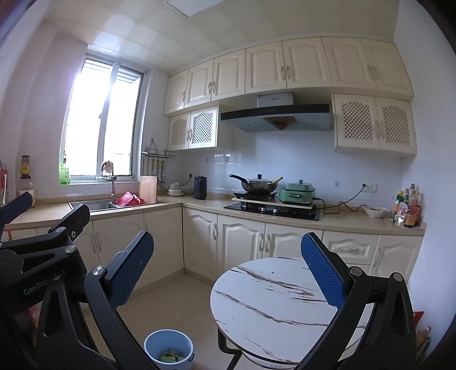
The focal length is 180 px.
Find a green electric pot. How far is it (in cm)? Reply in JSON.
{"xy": [301, 193], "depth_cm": 111.2}
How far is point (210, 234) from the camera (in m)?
1.415
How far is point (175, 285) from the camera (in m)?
1.431
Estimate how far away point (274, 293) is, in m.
0.466
